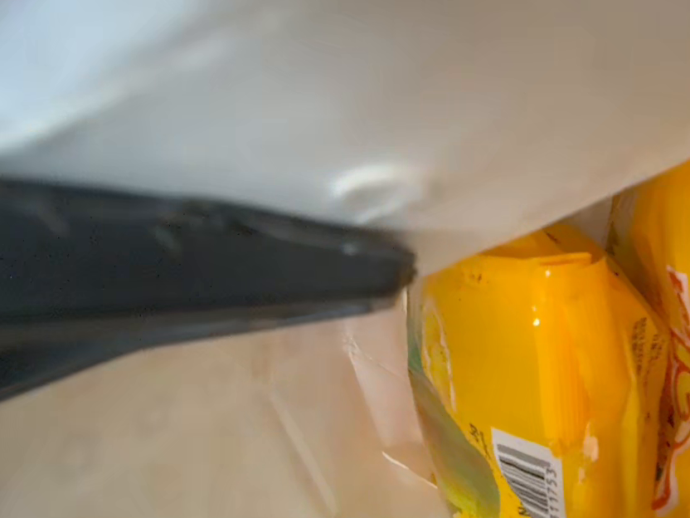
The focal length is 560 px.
Q: Of pixel column 197, row 81 and pixel column 589, row 297, which has the smaller depth?
A: pixel column 197, row 81
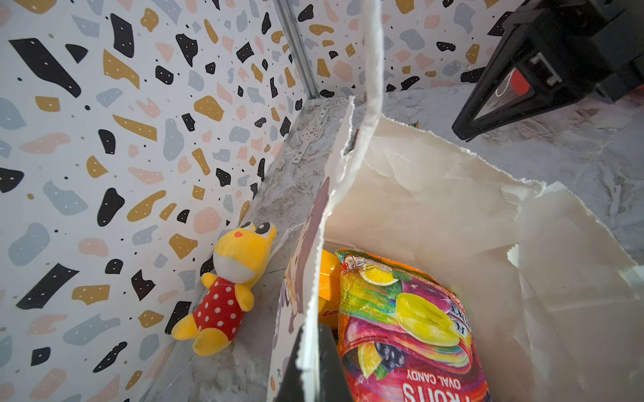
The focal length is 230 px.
Q: Of pixel column 296, row 356 and pixel column 72, row 15, which has the smaller depth?
A: pixel column 296, row 356
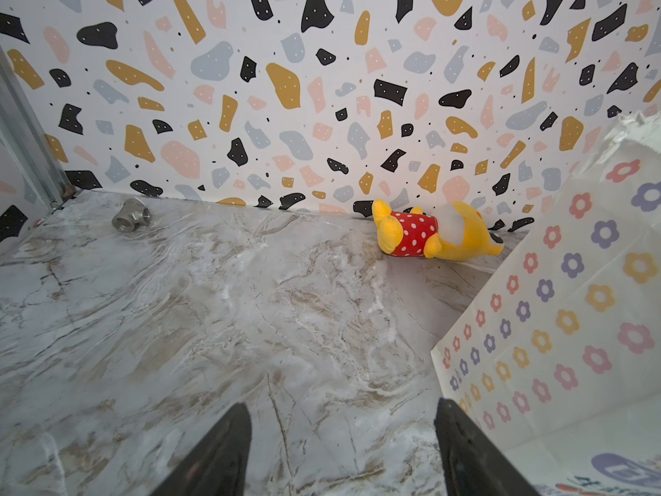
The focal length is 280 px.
Q: Of pixel column 320, row 318 and pixel column 244, row 89, which has the smaller depth?
A: pixel column 320, row 318
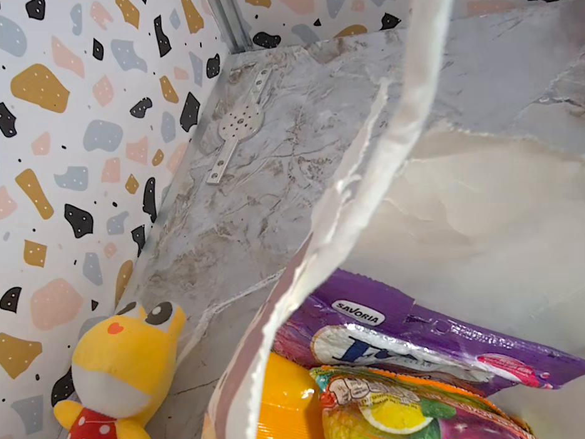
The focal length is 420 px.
Q: Of pixel column 218, row 196 and pixel column 233, row 10, which has the smaller depth?
A: pixel column 218, row 196
